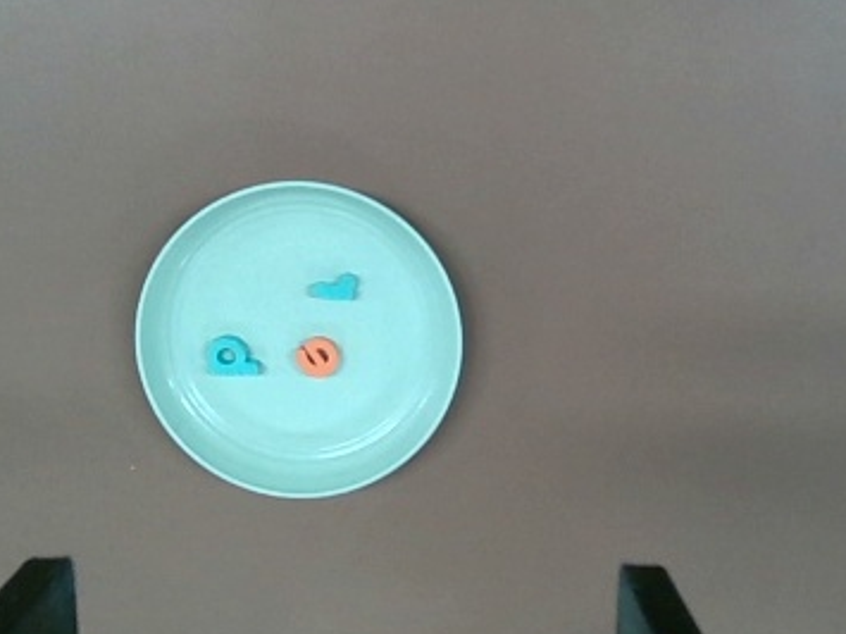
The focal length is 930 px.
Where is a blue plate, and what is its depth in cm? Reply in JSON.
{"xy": [280, 268], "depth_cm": 57.0}
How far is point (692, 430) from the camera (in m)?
0.589
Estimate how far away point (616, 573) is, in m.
0.606
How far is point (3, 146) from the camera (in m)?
0.568
